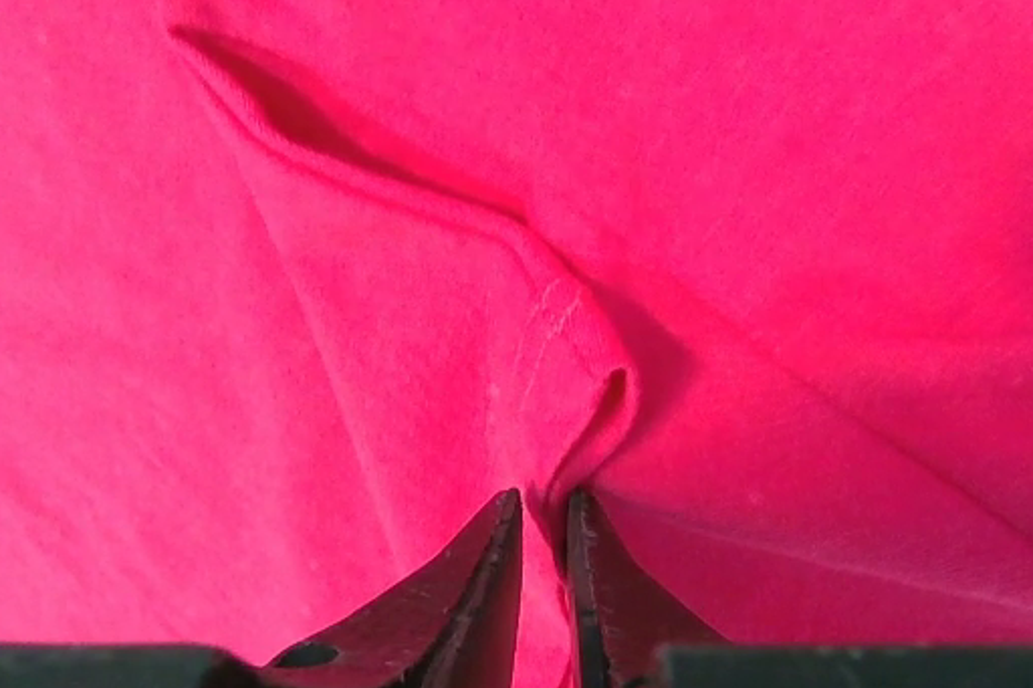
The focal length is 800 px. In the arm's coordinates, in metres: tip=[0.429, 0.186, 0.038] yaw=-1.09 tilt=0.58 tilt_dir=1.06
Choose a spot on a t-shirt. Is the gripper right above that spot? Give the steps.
T-shirt: pixel (789, 243)
Going straight down, the gripper lands at: (557, 491)
Error right in the picture: about 0.038 m
Error up in the picture: about 0.050 m
Picture right, in the arm's axes = (cos(yaw), sin(yaw)) = (cos(-1.09), sin(-1.09)) = (0.462, -0.887)
Picture up, in the arm's axes = (-sin(yaw), cos(yaw)) = (0.887, 0.462)
Move = error right * picture right + error up * picture up = 0.038 * (0.462, -0.887) + 0.050 * (0.887, 0.462) = (0.062, -0.011) m
Goal = tip + move = (0.429, 0.186) + (0.062, -0.011) = (0.491, 0.175) m
Distance to move = sqrt(0.062^2 + (-0.011)^2) = 0.063 m
Lined up (within 0.02 m)? 0.063 >= 0.02, so no
